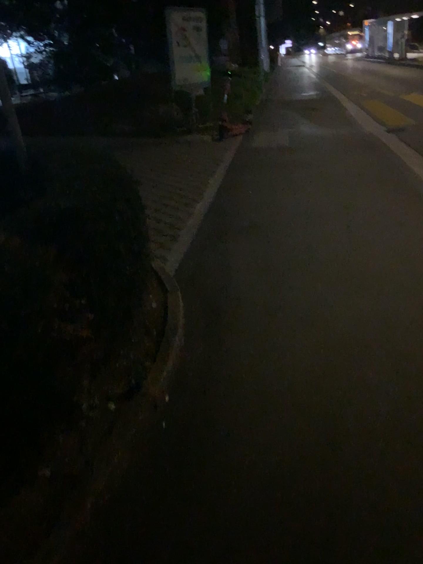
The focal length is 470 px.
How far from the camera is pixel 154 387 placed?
2.15 meters

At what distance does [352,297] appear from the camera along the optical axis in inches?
118

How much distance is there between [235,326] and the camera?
2.77 metres

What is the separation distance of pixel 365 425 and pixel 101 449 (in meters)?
1.08

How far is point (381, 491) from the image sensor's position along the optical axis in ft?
5.46

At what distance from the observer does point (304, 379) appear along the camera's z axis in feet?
7.46

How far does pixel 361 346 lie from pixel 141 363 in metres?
1.16

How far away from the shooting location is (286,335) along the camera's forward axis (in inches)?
104

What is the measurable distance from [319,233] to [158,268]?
58.0 inches

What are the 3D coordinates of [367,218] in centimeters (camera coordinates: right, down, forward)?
(146, -53, 435)

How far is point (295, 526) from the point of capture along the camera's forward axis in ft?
5.13

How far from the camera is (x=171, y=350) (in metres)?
2.51

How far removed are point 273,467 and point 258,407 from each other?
0.34 metres

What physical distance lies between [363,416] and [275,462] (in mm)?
465

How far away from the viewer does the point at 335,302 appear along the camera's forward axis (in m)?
2.97

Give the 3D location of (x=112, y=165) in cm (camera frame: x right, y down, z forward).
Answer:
(-57, -64, 271)

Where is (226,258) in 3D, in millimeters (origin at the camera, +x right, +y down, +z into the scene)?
(130, -143, 3721)
